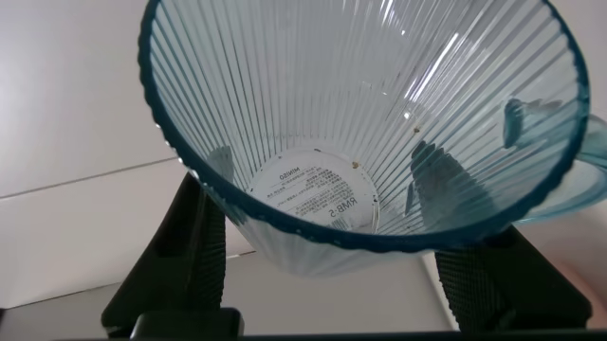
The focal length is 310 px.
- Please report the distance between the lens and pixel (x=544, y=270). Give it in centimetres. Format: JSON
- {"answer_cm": 7.1}
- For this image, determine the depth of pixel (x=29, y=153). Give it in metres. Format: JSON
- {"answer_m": 0.373}
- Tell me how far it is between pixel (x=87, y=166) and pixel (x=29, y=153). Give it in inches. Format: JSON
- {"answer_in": 2.4}
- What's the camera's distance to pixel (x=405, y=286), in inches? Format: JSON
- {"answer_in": 26.7}
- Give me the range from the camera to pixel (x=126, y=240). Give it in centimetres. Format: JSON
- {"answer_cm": 55.2}
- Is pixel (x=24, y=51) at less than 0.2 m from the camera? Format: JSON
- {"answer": false}
